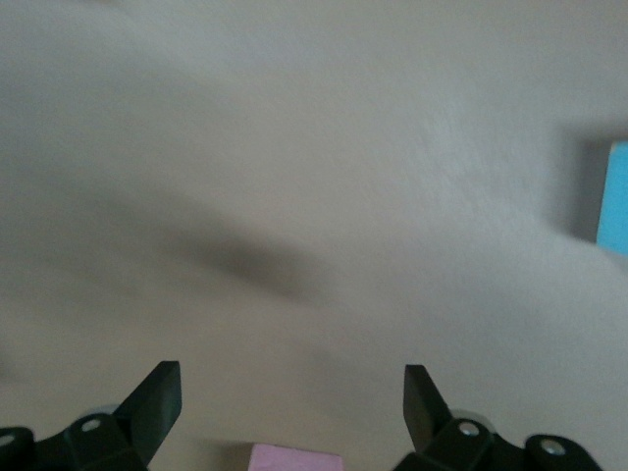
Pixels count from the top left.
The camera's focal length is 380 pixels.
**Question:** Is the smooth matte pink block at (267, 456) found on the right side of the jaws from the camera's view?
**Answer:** no

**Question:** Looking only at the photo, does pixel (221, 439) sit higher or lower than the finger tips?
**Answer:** Pixel (221, 439) is lower in the photo.

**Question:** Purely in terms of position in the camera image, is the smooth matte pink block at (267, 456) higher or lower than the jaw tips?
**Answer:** In the camera image, the smooth matte pink block at (267, 456) appears lower than the jaw tips.

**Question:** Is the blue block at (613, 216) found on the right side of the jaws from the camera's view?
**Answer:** yes

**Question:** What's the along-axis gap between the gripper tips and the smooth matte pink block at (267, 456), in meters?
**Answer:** Something like 0.09 meters.

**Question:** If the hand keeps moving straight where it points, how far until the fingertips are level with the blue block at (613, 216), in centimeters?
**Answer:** 7 centimeters ahead.

